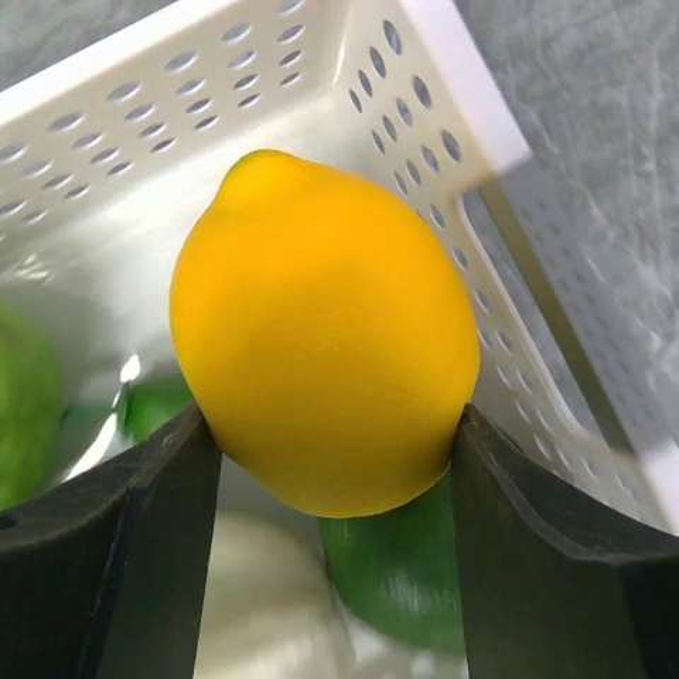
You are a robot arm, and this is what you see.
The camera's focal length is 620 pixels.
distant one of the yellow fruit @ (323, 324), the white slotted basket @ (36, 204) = white slotted basket
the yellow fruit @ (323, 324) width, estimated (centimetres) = 6.4
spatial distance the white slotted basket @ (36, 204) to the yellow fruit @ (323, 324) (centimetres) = 10.9
